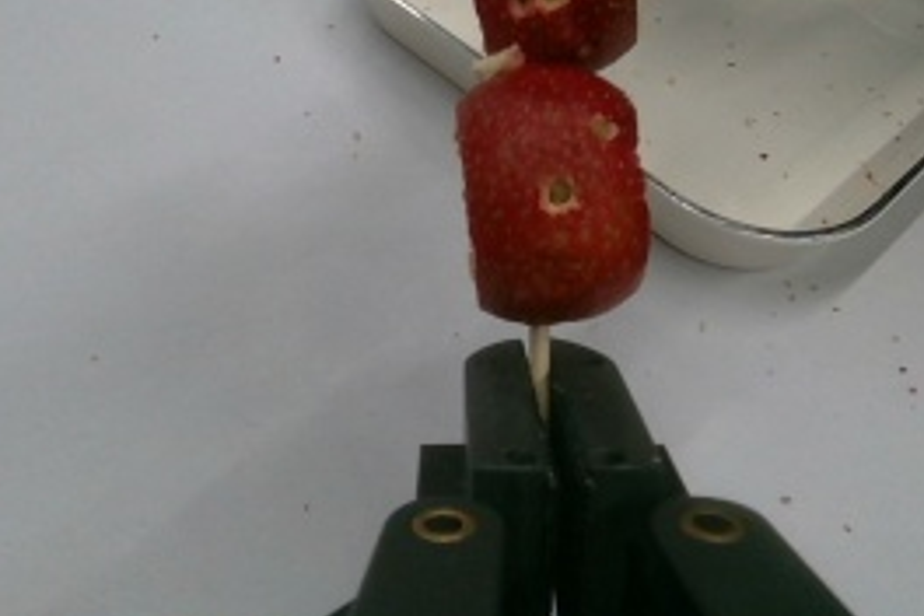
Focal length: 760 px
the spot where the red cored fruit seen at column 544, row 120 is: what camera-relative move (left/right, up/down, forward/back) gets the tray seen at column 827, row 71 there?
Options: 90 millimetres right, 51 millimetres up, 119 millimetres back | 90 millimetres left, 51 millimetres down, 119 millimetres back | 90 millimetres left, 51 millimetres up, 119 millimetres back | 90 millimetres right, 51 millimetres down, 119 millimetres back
90 millimetres left, 51 millimetres down, 119 millimetres back
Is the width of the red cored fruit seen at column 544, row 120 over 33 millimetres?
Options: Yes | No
No
